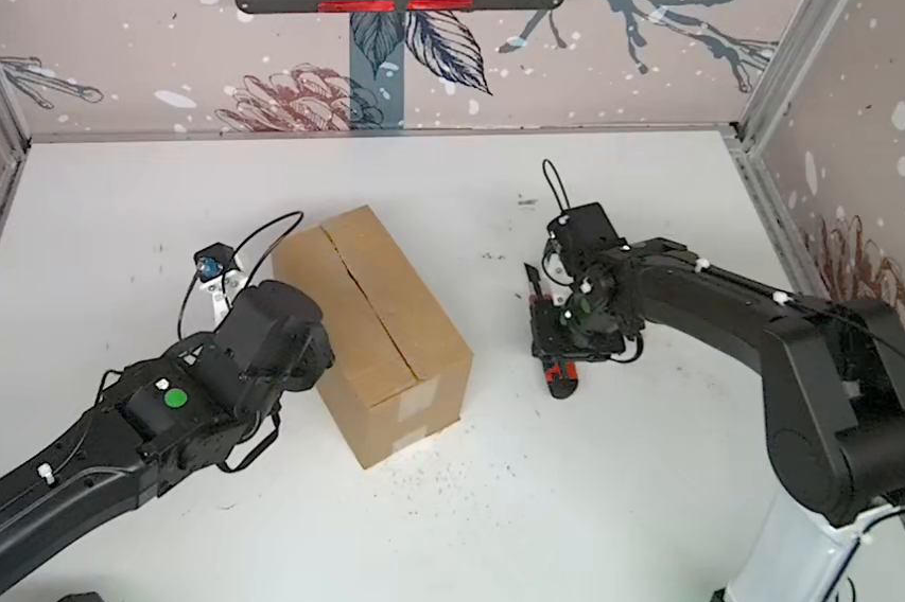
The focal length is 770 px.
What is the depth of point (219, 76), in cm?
120.8
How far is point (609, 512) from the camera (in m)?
0.85
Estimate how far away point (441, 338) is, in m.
0.82
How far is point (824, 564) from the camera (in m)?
0.56
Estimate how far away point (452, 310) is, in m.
1.01
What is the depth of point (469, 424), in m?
0.92
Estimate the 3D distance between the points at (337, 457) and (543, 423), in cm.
25.1
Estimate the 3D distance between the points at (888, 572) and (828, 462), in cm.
47.4
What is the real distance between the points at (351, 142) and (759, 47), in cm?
63.5
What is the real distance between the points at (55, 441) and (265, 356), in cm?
15.5
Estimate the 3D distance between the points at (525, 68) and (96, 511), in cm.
93.5
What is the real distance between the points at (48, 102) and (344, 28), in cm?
49.2
